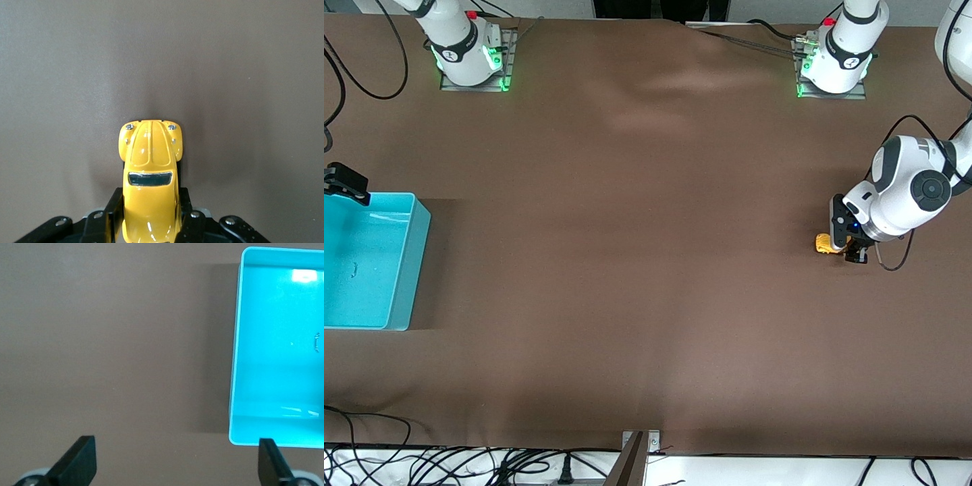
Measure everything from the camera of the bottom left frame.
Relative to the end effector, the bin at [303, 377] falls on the right.
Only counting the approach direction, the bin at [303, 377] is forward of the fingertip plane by 0.377 m.
